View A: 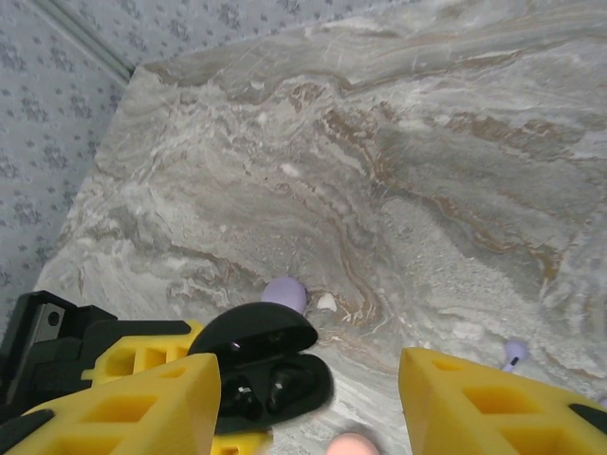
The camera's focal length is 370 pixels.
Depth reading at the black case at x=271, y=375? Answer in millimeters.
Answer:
About 124 mm.
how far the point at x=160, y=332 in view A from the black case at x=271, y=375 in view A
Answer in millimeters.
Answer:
About 50 mm.
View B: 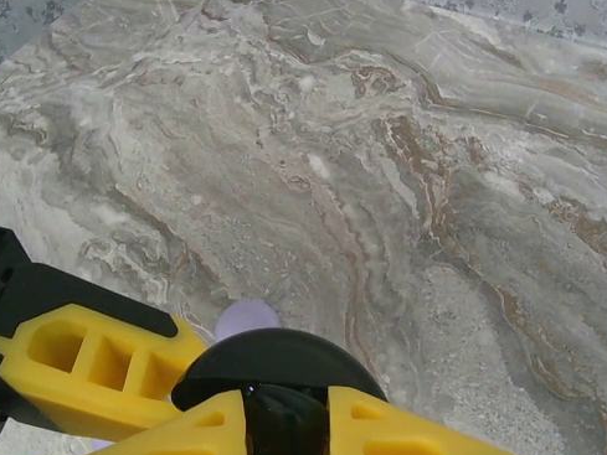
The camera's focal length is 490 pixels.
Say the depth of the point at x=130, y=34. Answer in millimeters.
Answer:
About 582 mm.
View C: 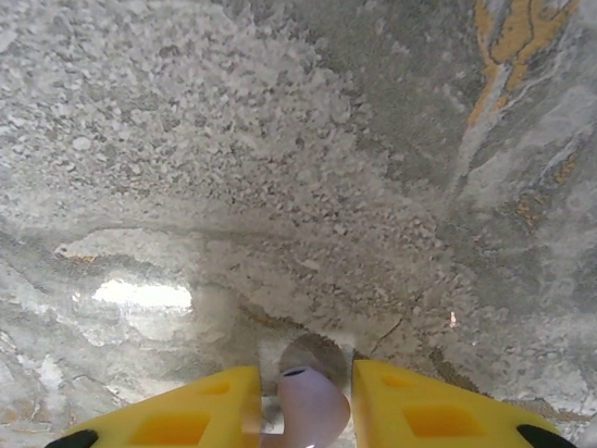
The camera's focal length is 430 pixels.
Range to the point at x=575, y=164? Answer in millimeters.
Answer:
About 73 mm.
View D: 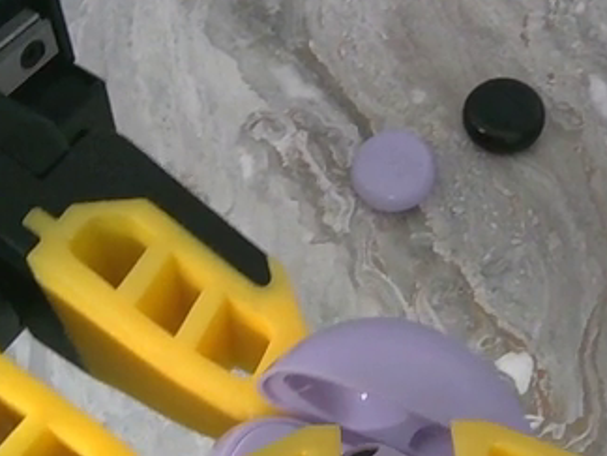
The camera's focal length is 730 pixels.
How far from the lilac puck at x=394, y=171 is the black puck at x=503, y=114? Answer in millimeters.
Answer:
About 74 mm.
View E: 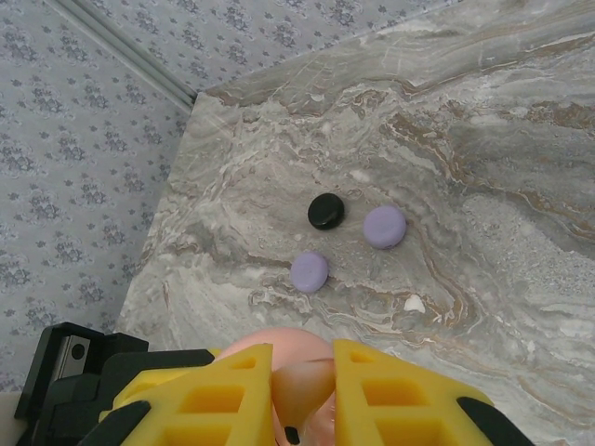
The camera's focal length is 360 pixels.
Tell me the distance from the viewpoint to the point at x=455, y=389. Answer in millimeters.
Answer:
About 66 mm.
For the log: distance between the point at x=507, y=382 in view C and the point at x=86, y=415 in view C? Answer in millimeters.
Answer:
About 99 mm.
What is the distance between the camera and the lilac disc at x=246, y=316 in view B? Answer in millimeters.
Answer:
About 348 mm.
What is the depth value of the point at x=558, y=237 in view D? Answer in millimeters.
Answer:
About 403 mm.
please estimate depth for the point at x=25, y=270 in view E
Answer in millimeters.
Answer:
About 593 mm.
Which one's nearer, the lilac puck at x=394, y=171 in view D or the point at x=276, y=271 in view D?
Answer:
The point at x=276, y=271 in view D.
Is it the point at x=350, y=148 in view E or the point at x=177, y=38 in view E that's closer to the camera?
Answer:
The point at x=350, y=148 in view E.
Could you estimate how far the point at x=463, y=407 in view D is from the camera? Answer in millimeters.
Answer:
About 111 mm.
